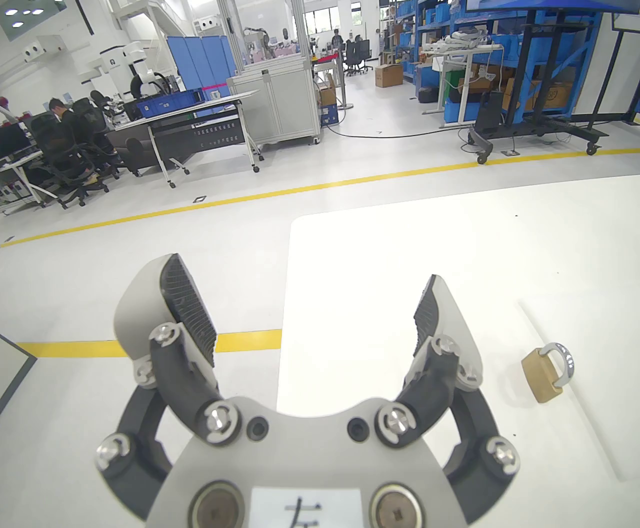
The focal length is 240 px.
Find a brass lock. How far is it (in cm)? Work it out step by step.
Location: (539, 376)
Edges: (540, 348), (560, 393)
Apparent size = √((560 - 540)² + (393 - 348)²) = 49 px
Real size ≈ 4.3 cm
Depth = focal length × real size / apparent size = 240 × 4.3 / 49 = 21.1 cm
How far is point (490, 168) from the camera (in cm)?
186.2
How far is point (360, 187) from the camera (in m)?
1.983
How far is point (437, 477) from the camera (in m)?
0.050
